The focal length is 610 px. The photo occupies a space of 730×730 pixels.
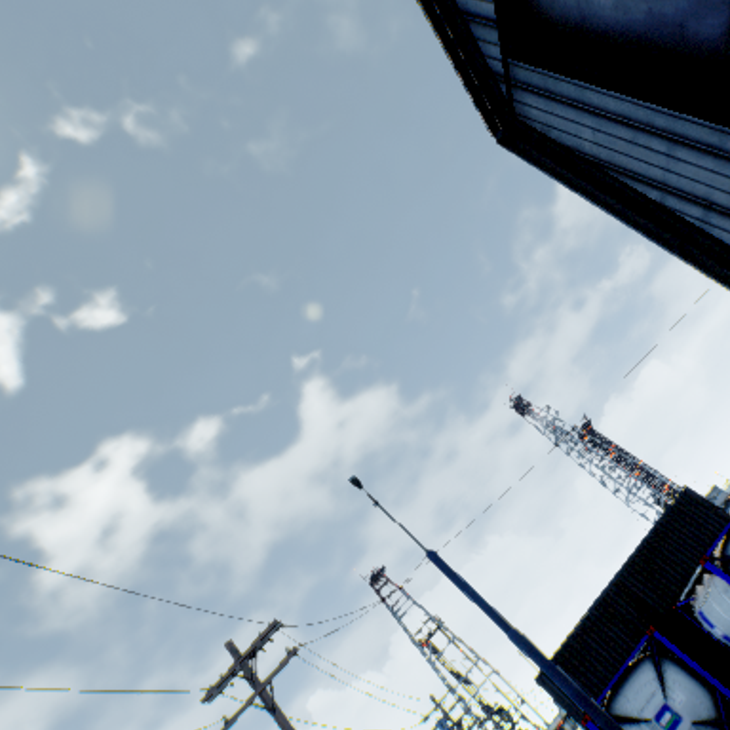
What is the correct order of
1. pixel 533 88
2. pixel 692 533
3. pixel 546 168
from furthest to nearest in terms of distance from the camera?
pixel 692 533, pixel 546 168, pixel 533 88

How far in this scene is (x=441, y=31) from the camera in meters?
13.2

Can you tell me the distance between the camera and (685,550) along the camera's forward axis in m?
28.7

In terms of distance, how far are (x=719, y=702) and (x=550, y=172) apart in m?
13.3

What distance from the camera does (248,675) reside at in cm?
1443

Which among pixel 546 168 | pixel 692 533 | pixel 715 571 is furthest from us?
pixel 692 533

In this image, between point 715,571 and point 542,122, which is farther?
point 715,571

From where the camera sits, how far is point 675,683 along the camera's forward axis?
14659 millimetres

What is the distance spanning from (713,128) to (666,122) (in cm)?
91

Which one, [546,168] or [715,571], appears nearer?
[546,168]

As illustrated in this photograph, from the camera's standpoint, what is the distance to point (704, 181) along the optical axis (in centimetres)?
1099

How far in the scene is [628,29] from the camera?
10.5m

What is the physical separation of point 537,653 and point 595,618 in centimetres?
1791

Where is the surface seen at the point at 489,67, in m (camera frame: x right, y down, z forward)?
(2.82, -6.59, 13.18)

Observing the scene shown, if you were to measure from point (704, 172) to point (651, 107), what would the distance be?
1568 mm

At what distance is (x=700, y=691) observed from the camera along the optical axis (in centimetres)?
1445

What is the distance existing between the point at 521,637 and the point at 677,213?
982 cm

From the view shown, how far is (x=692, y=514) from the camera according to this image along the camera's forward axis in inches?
1155

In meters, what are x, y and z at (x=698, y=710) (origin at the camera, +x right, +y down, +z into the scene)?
(8.13, 8.34, 14.22)

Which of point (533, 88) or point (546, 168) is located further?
point (546, 168)

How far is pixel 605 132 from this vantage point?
12.0 m

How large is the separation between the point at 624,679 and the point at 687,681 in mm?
1484

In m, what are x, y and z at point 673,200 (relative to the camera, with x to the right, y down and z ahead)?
(6.36, -3.37, 11.92)
